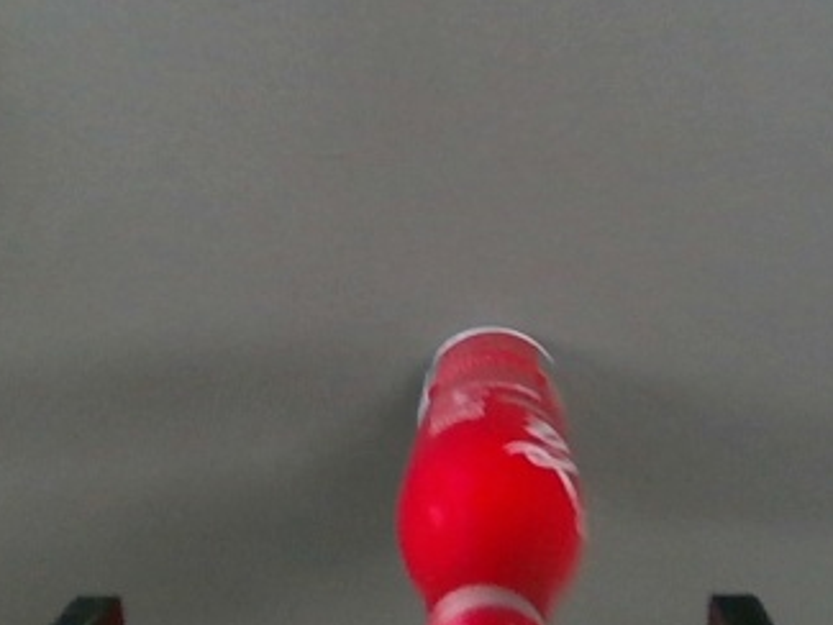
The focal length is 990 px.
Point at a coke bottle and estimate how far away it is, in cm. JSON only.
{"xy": [488, 534], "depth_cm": 22.4}
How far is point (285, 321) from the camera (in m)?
0.36
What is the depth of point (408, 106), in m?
0.34
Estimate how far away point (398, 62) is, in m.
0.34
